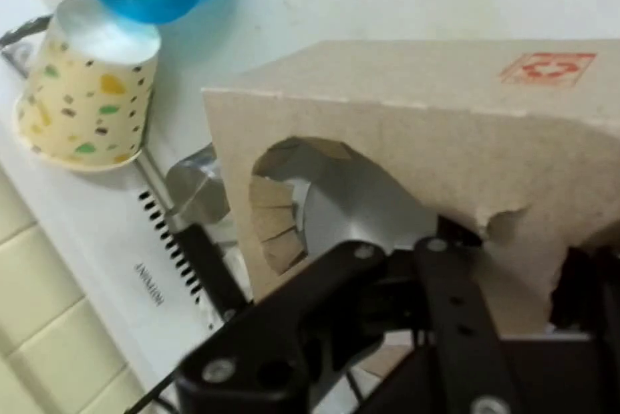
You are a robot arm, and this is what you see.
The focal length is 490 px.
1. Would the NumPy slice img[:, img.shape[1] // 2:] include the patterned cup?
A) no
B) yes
A)
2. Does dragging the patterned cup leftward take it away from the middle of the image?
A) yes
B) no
A)
